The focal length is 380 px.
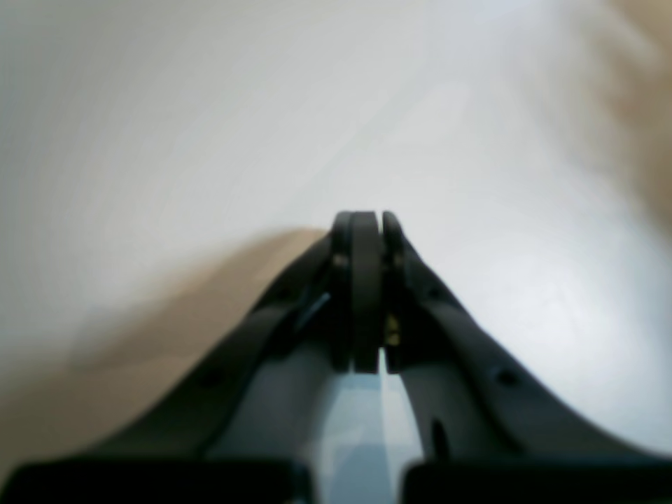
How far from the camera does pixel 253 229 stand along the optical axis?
14.1 cm

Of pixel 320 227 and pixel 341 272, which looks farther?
pixel 320 227

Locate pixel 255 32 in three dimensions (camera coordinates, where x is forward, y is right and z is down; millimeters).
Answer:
(158, -32, -90)

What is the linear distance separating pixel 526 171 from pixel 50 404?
7.54 inches

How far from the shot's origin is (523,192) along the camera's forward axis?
0.516 ft

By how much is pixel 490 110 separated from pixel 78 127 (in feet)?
0.53

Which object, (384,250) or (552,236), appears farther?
(552,236)

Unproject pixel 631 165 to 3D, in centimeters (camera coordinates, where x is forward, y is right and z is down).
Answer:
(16.7, 13.8, -4.0)

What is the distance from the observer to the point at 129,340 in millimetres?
127

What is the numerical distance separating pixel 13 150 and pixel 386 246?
0.427 ft

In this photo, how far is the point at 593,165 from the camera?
16.4 cm

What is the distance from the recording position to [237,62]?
6.11 inches

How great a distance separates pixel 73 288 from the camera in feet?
0.42

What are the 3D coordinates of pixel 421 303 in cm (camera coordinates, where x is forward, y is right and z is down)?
(8.2, 1.9, 1.1)

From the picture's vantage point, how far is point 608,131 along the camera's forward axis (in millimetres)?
169

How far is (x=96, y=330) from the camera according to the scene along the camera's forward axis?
12.7 cm

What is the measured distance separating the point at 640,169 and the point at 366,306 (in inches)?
6.26

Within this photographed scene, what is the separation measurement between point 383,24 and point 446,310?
14.2 cm

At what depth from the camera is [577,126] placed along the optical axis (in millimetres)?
168

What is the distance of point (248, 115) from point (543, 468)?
14.7 centimetres

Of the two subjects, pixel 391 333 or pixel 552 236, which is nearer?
pixel 391 333
